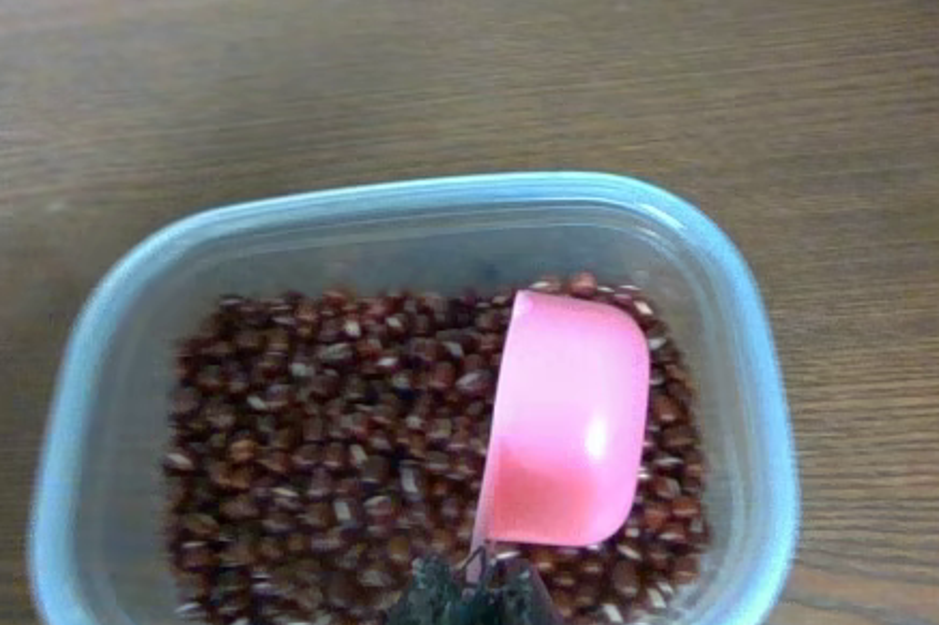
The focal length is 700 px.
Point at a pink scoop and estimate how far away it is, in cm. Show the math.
Position in the image: (564, 458)
Edge pixels: (549, 541), (587, 301)
Span in the image = √((587 − 549)² + (541 − 301)²) = 243 px
Physical span ≈ 4.0 cm
Depth = focal length × physical span / span in the image = 700 × 4.0 / 243 = 11.5 cm
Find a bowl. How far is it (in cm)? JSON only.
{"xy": [482, 230], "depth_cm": 17.6}
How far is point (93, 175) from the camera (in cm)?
28.6
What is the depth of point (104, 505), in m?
0.159
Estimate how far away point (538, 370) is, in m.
0.111
